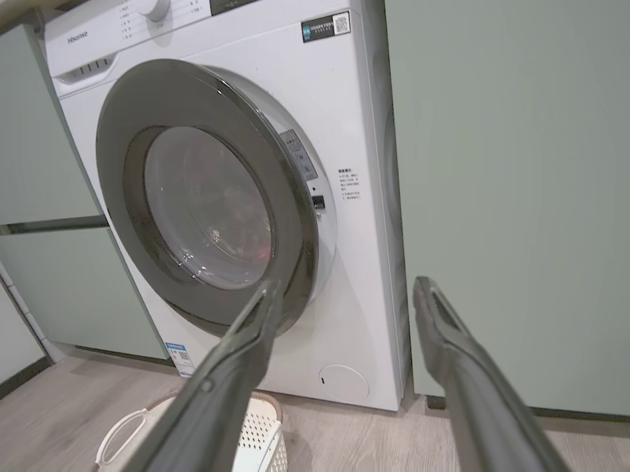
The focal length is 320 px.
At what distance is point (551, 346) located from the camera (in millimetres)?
477

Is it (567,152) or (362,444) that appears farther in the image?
(362,444)

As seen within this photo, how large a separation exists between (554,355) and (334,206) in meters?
0.44

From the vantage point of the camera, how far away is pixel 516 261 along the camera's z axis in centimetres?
44.6

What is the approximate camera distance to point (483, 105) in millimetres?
387

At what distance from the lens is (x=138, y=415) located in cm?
62.4

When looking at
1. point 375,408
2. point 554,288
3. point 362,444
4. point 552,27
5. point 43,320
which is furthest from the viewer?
point 43,320

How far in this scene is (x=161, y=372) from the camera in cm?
99.9

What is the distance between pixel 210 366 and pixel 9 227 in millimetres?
1235

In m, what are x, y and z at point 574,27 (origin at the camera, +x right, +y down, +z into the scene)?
(0.295, -0.239, 0.323)

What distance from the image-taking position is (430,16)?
1.222ft

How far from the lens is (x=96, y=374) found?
3.478 feet

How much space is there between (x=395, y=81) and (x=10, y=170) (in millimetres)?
933

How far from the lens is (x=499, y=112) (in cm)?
38.3

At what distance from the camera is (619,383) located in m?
0.46

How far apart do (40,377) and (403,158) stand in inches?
54.16

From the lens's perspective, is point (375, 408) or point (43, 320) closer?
point (375, 408)

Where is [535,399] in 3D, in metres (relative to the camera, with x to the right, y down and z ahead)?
(0.397, 0.297, 0.529)

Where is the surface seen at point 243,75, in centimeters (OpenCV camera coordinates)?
(-10.7, -24.2, 48.8)

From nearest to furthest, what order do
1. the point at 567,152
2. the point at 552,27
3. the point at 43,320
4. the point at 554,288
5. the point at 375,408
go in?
the point at 552,27 < the point at 567,152 < the point at 554,288 < the point at 375,408 < the point at 43,320

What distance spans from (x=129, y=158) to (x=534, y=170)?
67.5cm

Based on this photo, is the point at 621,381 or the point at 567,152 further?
the point at 621,381

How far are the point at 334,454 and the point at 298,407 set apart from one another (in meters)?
0.15
